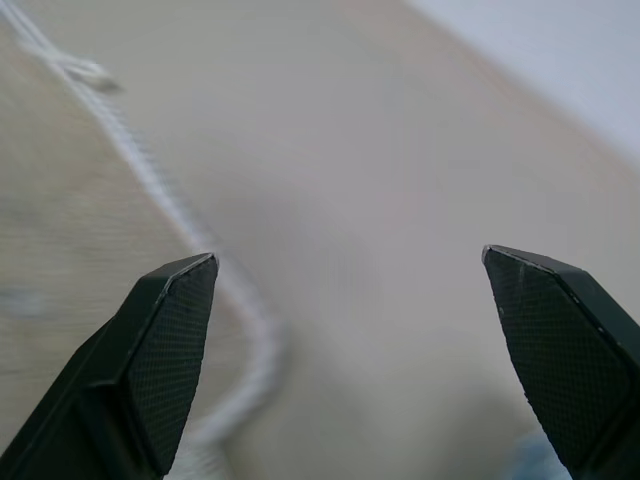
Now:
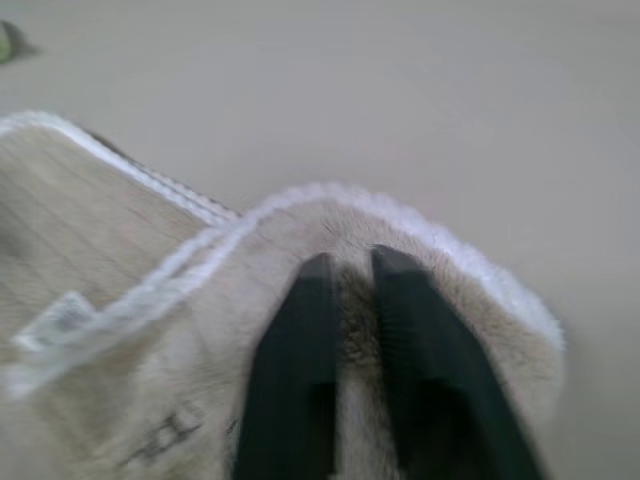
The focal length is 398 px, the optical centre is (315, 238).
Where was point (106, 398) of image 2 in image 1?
out of view
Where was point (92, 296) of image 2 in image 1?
out of view
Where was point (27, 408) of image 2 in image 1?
out of view
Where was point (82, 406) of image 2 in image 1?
out of view
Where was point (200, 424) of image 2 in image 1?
out of view
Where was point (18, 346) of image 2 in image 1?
out of view
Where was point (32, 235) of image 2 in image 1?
out of view
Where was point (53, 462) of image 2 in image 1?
out of view
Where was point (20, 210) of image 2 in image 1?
out of view
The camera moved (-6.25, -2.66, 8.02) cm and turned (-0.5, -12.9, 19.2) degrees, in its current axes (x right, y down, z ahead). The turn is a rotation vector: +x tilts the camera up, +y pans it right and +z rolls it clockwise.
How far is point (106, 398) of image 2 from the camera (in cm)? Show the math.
Match in image 1: out of view, so can't triangulate
Depth: about 10.9 cm
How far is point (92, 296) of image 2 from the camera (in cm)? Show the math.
Match in image 1: out of view, so can't triangulate
Depth: about 13.4 cm
